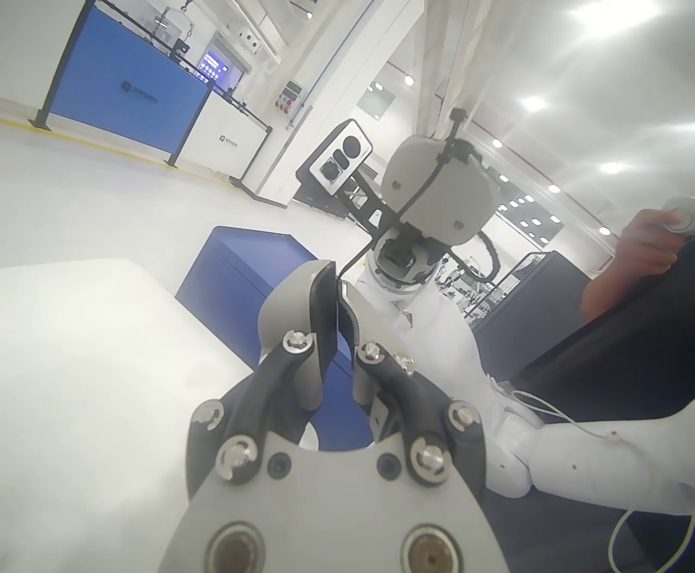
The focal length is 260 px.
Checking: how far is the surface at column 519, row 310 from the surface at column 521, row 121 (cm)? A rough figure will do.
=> Roughly 514 cm.
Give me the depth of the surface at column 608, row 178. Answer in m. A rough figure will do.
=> I'd estimate 4.31 m.
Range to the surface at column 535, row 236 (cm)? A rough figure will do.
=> The depth is 593 cm.
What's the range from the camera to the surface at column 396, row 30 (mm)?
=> The depth is 3520 mm.
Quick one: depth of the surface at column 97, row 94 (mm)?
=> I'd estimate 2178 mm.
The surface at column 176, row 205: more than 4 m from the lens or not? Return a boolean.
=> False
